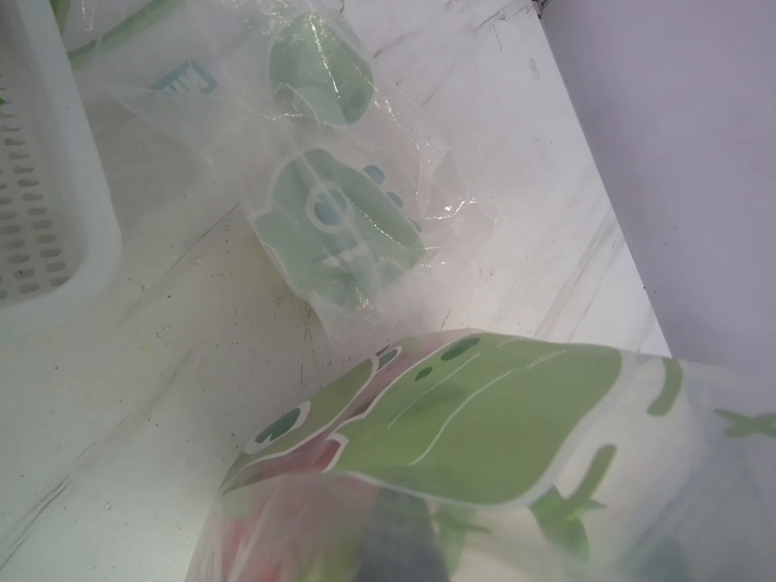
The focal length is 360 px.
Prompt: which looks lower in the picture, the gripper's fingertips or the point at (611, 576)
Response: the point at (611, 576)

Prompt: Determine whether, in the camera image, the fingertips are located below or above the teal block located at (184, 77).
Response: below

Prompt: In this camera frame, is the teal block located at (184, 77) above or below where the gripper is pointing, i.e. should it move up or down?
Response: up

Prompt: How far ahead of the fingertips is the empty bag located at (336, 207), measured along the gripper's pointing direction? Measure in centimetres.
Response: about 28.1 cm

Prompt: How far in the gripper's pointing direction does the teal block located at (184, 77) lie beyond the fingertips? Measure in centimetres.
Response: about 29.0 cm

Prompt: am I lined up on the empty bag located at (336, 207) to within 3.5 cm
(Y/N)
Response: N

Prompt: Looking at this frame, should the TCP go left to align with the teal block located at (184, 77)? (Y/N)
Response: Y

